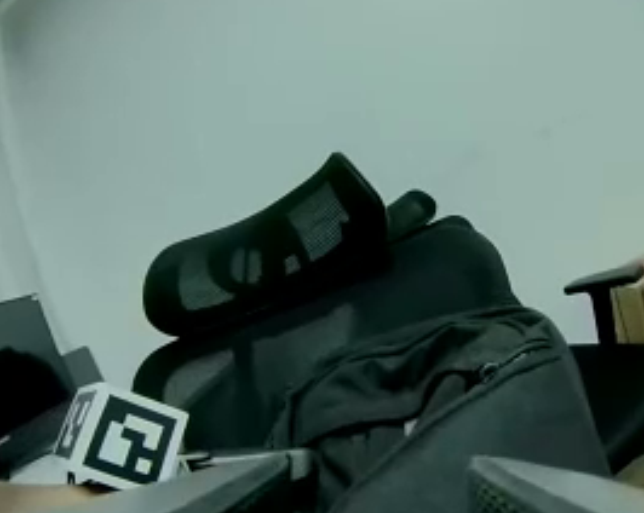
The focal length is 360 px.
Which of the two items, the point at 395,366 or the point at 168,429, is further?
the point at 395,366

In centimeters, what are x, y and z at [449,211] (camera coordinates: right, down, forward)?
(50.0, -18.2, 139.0)

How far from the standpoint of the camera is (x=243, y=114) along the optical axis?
4.895 feet

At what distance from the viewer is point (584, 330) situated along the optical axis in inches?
52.01

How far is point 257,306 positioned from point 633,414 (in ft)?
2.53

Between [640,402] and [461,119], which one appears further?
[461,119]

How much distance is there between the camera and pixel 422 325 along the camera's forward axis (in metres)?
0.35

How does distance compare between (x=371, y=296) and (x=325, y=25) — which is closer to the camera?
(x=371, y=296)

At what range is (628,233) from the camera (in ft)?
4.13

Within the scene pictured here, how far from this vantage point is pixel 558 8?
1244mm

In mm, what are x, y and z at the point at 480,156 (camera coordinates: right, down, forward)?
(623, -409, 1354)

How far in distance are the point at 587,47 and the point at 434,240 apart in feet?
5.22

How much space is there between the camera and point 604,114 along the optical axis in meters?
1.25

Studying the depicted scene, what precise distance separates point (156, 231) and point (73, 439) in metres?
1.48

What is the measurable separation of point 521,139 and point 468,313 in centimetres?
130.7

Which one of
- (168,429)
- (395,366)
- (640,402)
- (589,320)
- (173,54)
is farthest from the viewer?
(173,54)

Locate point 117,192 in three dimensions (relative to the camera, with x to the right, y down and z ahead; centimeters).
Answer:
(-93.9, -29.8, 159.1)

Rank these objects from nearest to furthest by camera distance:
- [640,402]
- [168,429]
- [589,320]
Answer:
[168,429], [640,402], [589,320]

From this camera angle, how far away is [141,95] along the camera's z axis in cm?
155.1

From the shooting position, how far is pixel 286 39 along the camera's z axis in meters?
1.45

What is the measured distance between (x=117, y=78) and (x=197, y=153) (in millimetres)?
596

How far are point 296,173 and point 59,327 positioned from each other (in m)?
1.27

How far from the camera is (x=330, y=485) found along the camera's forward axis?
0.31 metres
